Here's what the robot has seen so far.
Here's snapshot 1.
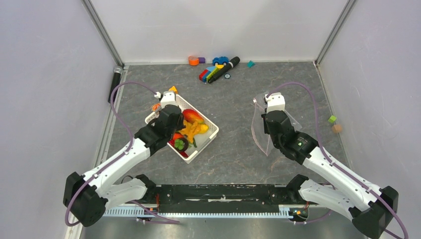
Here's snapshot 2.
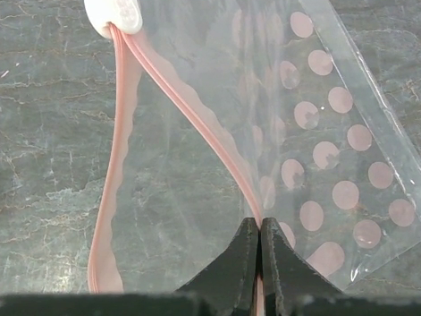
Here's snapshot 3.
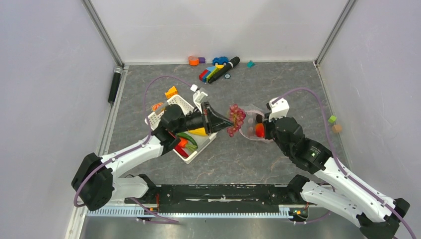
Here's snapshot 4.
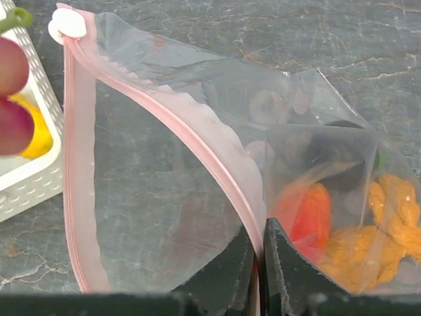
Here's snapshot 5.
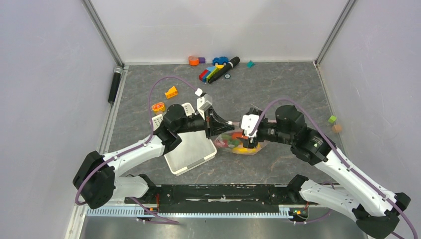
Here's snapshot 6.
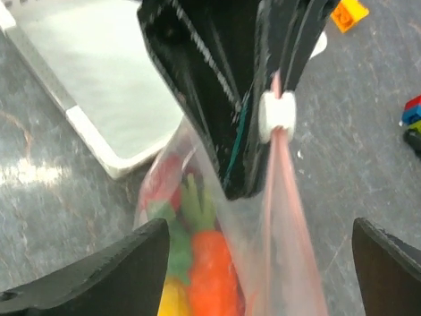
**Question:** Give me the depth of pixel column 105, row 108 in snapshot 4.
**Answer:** 422 millimetres

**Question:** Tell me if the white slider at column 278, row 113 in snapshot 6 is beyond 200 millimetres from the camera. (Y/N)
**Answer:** N

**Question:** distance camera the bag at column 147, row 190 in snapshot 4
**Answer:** 387 millimetres

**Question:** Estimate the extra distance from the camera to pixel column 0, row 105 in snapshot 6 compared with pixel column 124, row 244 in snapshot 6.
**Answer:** 280 millimetres

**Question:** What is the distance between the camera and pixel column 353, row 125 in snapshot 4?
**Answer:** 387 millimetres

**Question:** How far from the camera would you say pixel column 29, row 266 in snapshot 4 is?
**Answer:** 373 millimetres

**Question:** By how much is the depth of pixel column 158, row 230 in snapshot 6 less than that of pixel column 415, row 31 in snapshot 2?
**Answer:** 254 millimetres

